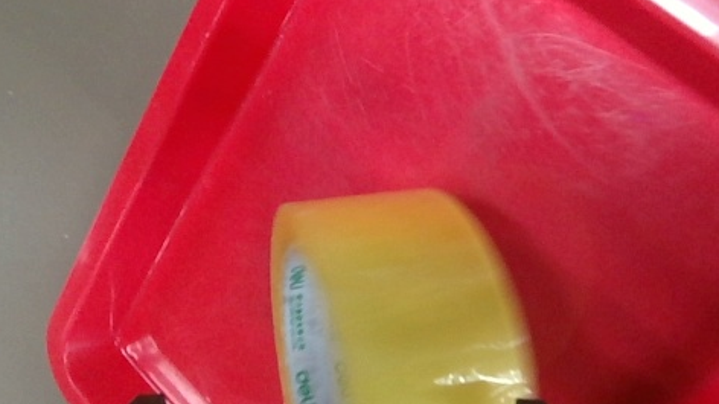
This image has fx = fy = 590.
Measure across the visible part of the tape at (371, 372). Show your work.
Real size ≈ 7.9 cm
Endpoints: (283, 389), (527, 344)
Size in the image = sqrt((527 - 283)^2 + (389 - 344)^2) = 248 px
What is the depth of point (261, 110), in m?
0.27
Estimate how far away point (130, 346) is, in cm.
33.6
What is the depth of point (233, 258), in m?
0.29
